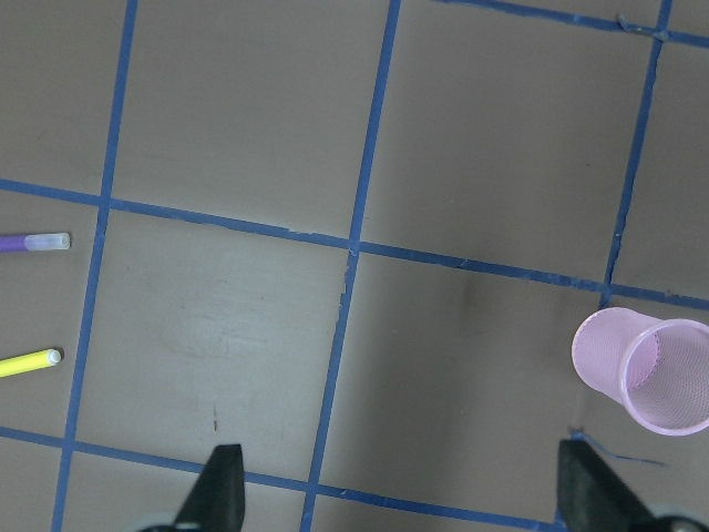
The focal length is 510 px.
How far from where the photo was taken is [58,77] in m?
0.481

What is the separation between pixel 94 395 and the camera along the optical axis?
0.497 metres

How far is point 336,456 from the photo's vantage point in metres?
0.497

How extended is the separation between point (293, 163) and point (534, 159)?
0.740ft

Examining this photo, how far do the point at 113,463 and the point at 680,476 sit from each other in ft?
1.805

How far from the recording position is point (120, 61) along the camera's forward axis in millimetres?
479

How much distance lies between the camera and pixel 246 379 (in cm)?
49.4

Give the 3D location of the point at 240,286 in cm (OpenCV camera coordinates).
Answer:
(-11.1, 1.8, 48.9)

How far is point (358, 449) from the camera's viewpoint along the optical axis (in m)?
0.497

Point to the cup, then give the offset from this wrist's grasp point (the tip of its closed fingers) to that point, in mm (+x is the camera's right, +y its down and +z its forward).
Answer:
(648, 371), offset (259, 39, 318)

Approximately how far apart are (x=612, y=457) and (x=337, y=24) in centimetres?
48.5

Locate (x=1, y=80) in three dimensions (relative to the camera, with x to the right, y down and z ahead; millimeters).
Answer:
(-335, -177, 481)

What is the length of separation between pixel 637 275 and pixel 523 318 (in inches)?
4.49

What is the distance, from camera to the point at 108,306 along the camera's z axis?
19.37 inches

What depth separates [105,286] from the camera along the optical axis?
0.491 meters
